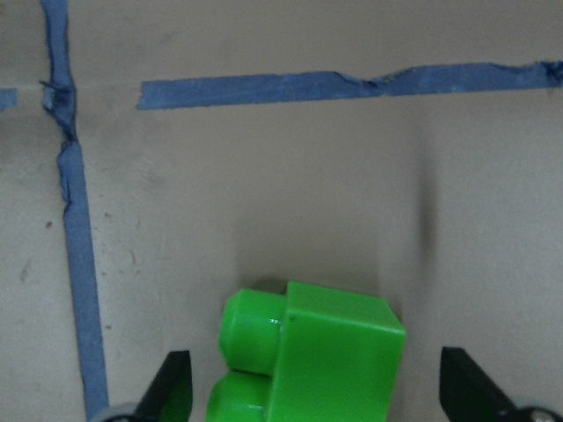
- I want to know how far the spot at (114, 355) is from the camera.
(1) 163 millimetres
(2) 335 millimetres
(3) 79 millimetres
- (1)
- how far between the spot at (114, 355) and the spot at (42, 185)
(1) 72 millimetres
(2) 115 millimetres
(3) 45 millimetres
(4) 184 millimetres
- (1)
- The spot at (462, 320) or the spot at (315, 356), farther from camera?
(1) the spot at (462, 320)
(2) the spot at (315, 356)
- (1)
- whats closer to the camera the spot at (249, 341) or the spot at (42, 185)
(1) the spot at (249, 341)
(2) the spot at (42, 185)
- (1)
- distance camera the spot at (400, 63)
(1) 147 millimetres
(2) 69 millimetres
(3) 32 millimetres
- (1)
